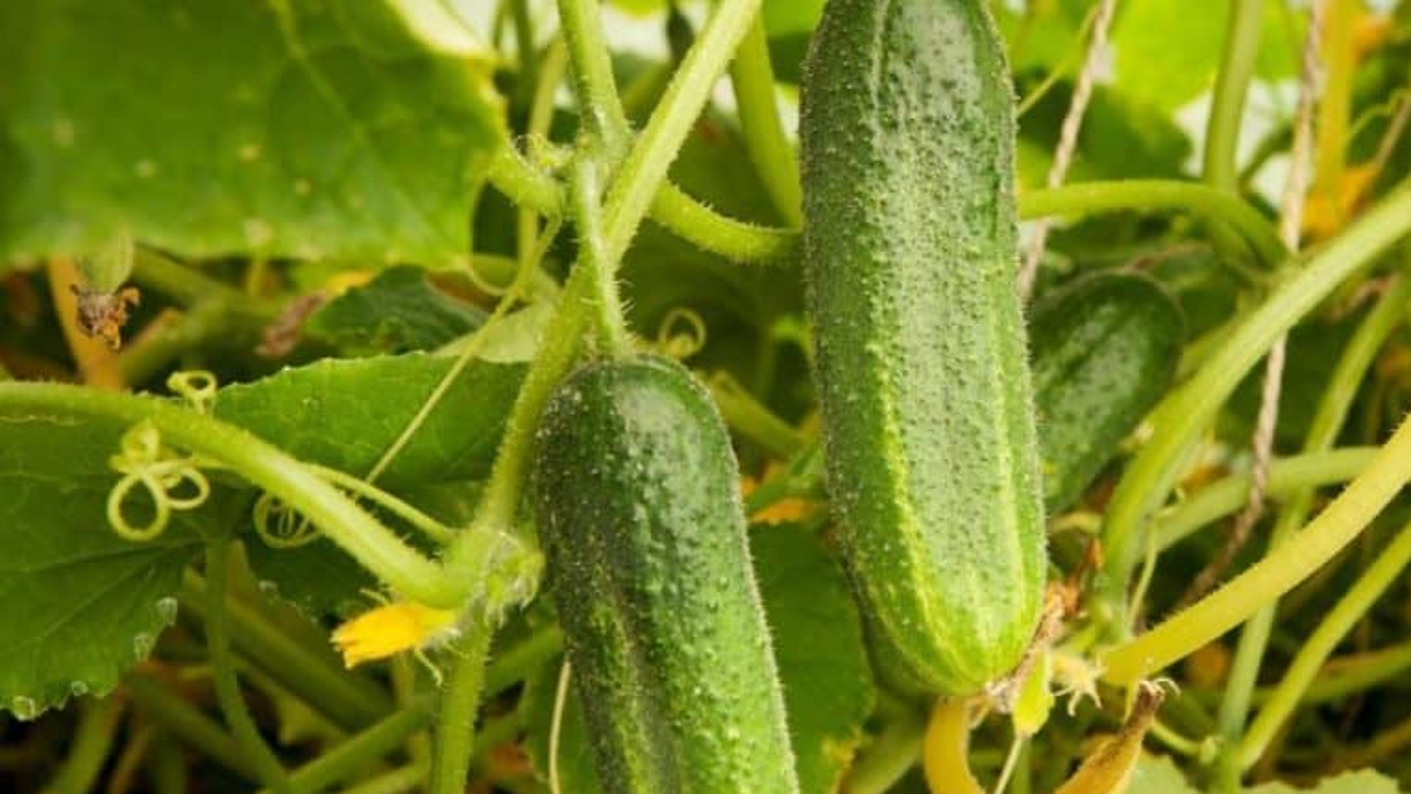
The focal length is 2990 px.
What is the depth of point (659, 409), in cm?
52.9
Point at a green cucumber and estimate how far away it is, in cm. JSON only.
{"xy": [675, 654], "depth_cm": 52.6}
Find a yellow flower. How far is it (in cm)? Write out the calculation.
Location: (389, 630)
Edges: (335, 645), (453, 613)
Span in the image = sqrt((453 - 335)**2 + (645 - 613)**2) = 122 px
Actual span ~ 2.2 cm
Depth = focal length * actual span / span in the image = 2990 * 2.2 / 122 = 53.9 cm
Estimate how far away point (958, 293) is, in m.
0.559
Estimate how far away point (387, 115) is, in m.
0.505
